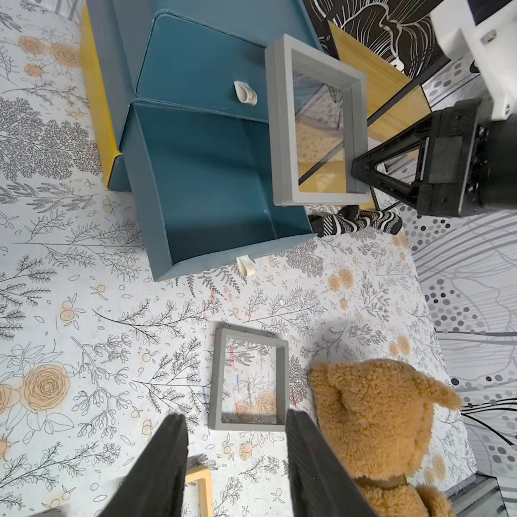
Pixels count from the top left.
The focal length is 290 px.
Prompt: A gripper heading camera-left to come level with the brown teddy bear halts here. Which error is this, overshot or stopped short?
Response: overshot

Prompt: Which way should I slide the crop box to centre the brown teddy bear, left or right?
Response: right

